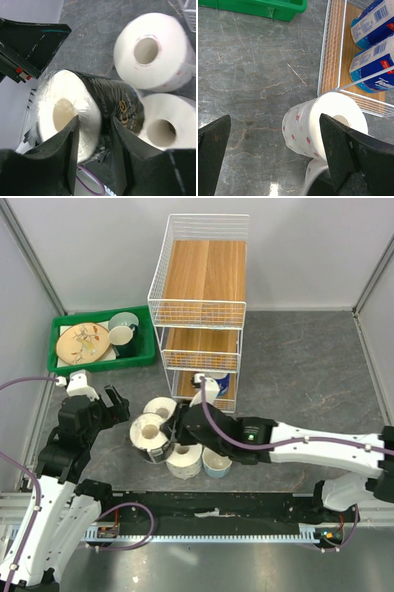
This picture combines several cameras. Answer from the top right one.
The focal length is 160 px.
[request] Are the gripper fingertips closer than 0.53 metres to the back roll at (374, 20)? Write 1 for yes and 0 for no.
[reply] 1
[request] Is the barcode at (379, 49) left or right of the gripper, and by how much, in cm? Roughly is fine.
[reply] Should be 21 centimetres to the right.
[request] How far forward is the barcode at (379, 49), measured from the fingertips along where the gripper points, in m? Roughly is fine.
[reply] Roughly 0.20 metres ahead of the tips.
